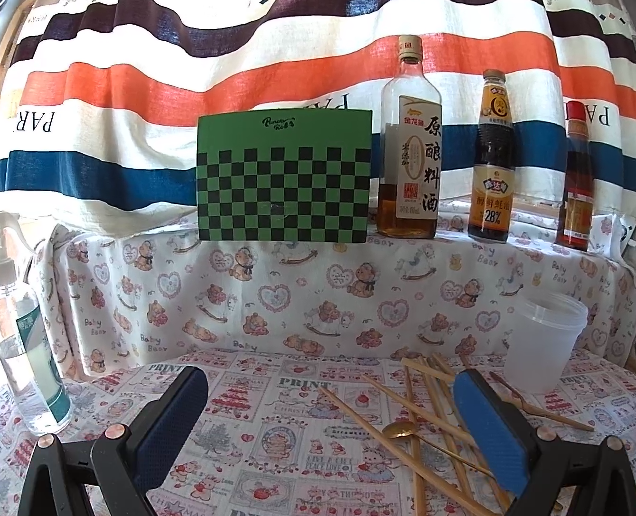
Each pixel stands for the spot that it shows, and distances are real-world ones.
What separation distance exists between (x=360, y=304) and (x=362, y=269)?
1.54 inches

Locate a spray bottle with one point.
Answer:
(29,348)

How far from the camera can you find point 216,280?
0.32m

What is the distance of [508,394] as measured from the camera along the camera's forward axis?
0.24 m

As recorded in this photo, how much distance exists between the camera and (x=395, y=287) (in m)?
0.31

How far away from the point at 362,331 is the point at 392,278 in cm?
7.0

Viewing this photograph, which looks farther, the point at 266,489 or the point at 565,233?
the point at 565,233

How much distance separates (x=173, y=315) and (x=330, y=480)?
0.863 feet

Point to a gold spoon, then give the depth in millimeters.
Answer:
(401, 429), 206 millimeters

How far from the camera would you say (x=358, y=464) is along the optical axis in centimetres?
17.9

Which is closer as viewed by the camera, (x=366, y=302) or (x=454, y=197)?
(x=366, y=302)

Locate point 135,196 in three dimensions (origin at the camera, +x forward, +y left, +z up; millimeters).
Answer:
(330, 244, 88)

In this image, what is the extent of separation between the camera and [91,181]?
0.962ft

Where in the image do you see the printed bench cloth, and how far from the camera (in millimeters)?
[273, 490], 152 millimeters

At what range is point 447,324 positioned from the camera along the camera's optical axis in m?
0.32

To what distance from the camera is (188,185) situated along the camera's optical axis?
343mm

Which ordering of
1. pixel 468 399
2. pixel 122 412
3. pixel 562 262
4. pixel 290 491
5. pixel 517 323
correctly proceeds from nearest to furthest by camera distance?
pixel 468 399
pixel 290 491
pixel 122 412
pixel 517 323
pixel 562 262

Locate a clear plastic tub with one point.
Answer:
(544, 343)

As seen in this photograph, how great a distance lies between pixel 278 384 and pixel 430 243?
22.4 cm

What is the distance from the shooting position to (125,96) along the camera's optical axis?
0.27m

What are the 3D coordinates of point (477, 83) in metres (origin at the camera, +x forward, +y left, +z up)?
(0.311, -0.218, 0.253)
